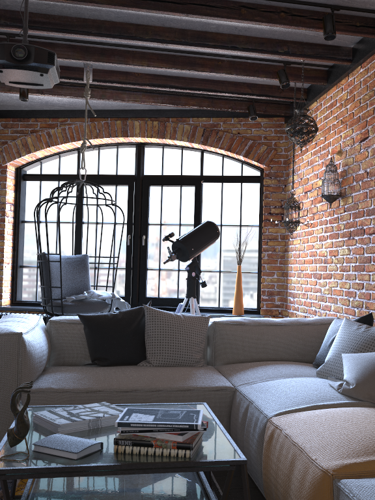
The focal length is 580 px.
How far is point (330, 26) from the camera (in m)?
3.728
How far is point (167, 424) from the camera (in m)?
1.882
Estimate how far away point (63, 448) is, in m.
1.798
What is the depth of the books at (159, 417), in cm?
189.0
